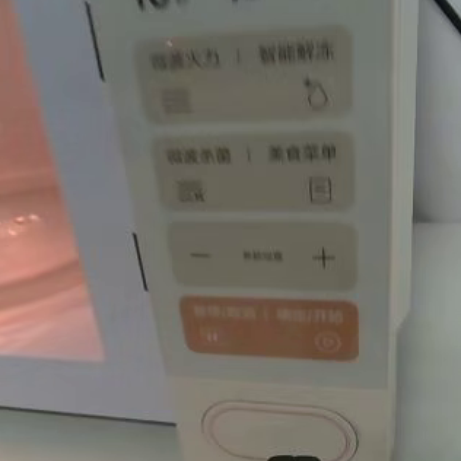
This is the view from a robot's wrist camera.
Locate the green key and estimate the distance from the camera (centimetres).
Green key not found
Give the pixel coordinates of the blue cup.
No blue cup visible
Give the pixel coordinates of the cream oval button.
(279, 434)
